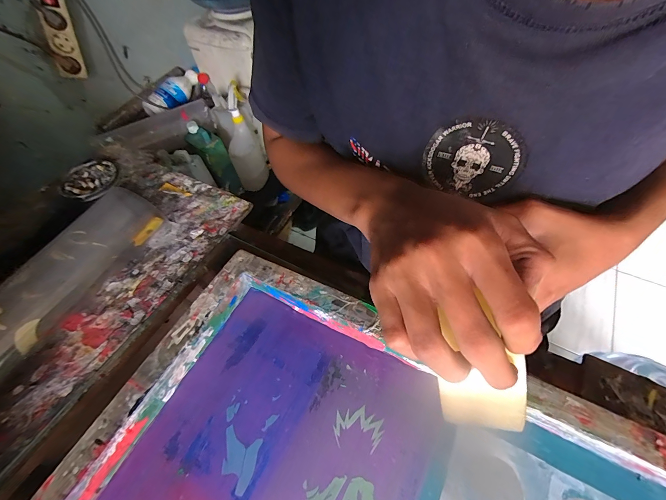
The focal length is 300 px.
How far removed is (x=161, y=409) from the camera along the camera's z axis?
12.81 inches

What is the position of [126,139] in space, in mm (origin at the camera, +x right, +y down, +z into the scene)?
(-516, -277, 741)

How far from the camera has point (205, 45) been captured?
84.6 cm

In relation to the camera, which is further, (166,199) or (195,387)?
(166,199)

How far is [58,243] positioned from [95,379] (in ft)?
0.646

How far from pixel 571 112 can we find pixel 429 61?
88 millimetres

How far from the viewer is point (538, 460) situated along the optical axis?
0.283m

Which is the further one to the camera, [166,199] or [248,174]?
[248,174]

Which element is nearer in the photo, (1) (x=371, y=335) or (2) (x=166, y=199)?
(1) (x=371, y=335)

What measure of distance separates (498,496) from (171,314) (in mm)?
429

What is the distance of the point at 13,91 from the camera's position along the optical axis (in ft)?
2.217

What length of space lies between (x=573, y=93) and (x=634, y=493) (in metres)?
0.349

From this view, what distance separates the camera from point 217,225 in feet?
1.584

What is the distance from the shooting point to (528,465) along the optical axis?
0.281 metres

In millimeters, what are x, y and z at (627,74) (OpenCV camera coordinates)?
(152, -90, 152)

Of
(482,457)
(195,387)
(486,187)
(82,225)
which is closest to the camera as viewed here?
(486,187)

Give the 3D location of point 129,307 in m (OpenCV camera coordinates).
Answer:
(-0.280, 0.079, 0.409)

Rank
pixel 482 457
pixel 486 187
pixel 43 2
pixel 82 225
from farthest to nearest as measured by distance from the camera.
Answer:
pixel 43 2 → pixel 82 225 → pixel 482 457 → pixel 486 187

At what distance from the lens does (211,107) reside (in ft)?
2.780

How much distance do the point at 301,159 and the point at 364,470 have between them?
323 millimetres

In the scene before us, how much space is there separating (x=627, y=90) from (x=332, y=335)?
0.321 metres

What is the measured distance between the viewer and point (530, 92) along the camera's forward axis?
169 mm

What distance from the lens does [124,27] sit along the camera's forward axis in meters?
0.841
